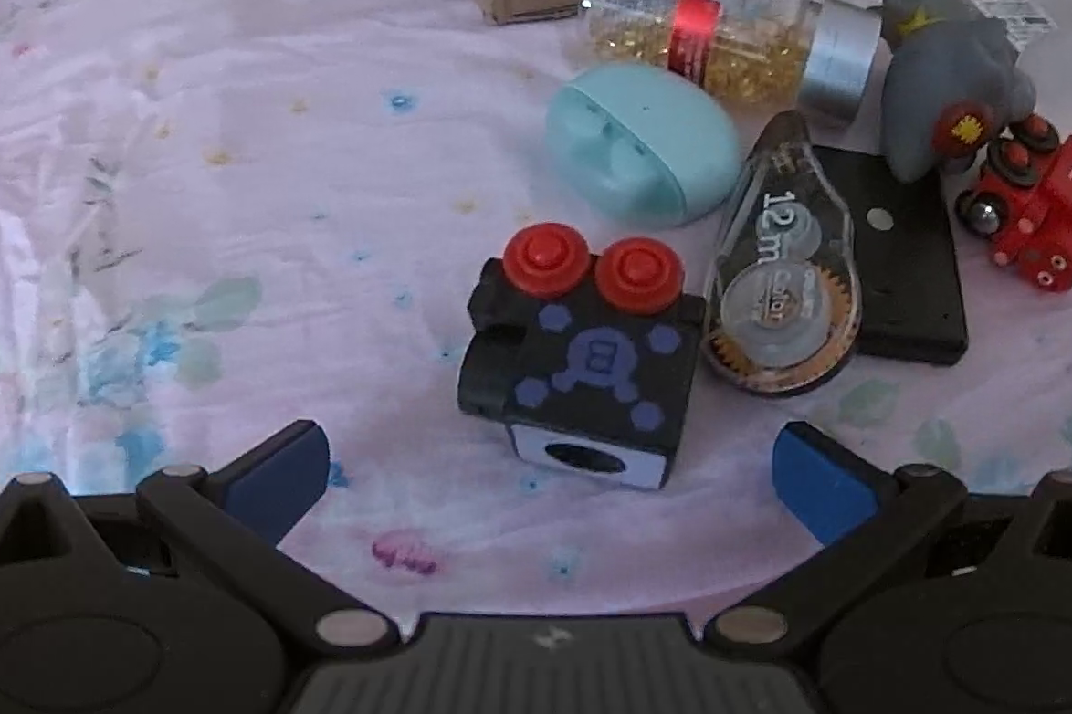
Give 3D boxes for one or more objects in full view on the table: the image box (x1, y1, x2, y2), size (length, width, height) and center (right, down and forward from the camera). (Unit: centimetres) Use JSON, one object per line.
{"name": "black toy train", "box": [457, 224, 706, 489], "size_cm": [4.8, 4.7, 2.8], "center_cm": [0.9, 0.1, 14.9]}
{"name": "light blue oval case", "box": [546, 63, 742, 228], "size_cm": [5.4, 4.4, 2.1], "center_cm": [3.0, -5.6, 18.2]}

